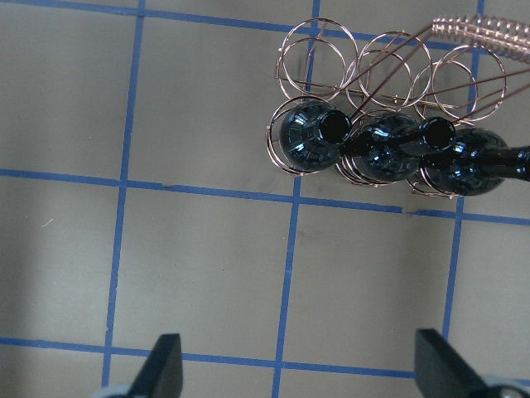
Q1. Robot: what's my move to the bottle near 315,128 in my own frame, on all axes, in m? Roughly is fine.
A1. The bottle near 315,128 is 0.03 m to the right, 0.10 m up and 0.15 m forward.

